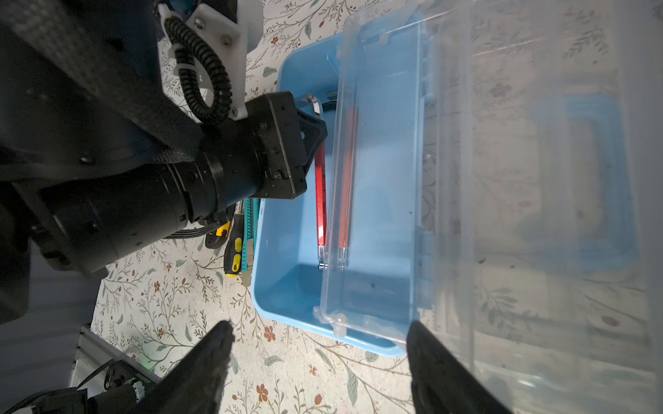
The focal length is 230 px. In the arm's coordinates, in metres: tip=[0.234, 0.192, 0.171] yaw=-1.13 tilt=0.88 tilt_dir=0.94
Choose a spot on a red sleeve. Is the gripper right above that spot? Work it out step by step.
Red sleeve: at (320, 200)
Where the gripper would land: (399, 296)
Gap right in the image ≈ -0.065 m
Gap up in the image ≈ 0.092 m
Image right, in the arm's axes = (cos(yaw), sin(yaw)) = (cos(-1.13), sin(-1.13)) = (0.427, -0.904)
Image up, in the arm's axes = (-sin(yaw), cos(yaw)) = (0.904, 0.427)
Move = gap right × image right + gap up × image up = -0.065 × (0.427, -0.904) + 0.092 × (0.904, 0.427) = (0.055, 0.098) m
Target = tip + move = (0.234, 0.192) + (0.055, 0.098) = (0.289, 0.290) m
Distance to move = √(0.055² + 0.098²) = 0.112 m
Lined up (within 0.02 m)? 0.112 ≥ 0.02, so no
